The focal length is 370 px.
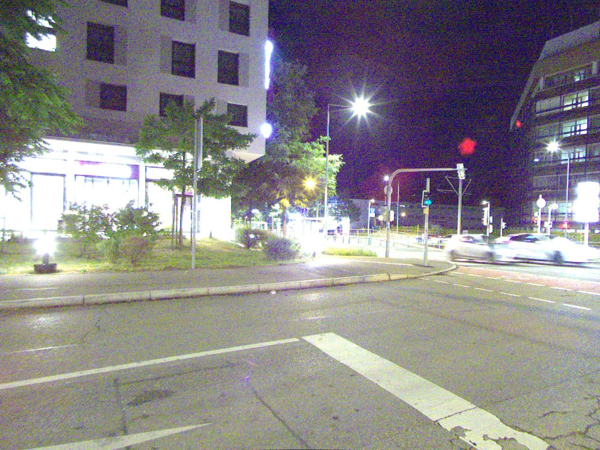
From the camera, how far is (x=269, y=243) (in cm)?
1227

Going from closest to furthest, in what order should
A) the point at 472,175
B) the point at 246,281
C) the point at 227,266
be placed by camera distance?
the point at 246,281, the point at 227,266, the point at 472,175

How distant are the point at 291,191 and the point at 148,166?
13.8 metres

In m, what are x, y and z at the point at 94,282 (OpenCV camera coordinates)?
(-3.98, 1.08, 7.23)

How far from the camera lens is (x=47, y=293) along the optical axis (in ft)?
20.5

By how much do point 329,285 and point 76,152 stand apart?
15921mm

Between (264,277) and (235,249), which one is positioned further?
(235,249)

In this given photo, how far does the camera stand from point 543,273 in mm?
12363

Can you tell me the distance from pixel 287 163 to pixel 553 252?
64.6ft

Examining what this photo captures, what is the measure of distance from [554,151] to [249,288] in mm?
62523

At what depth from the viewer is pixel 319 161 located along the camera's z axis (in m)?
32.9

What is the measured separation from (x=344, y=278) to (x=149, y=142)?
9.89m

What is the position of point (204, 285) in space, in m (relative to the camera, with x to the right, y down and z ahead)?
(-1.92, 1.18, 7.45)

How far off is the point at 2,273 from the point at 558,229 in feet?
195

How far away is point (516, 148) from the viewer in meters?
77.0

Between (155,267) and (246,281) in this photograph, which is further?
(155,267)

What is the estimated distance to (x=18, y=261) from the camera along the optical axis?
900 centimetres

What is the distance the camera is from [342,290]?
26.7ft

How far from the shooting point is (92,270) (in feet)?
27.4

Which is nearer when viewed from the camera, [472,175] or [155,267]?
[155,267]

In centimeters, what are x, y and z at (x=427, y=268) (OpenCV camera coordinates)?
(453, 149, 1299)

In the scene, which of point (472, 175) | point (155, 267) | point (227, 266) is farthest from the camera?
point (472, 175)

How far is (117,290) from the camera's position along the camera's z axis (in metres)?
6.70
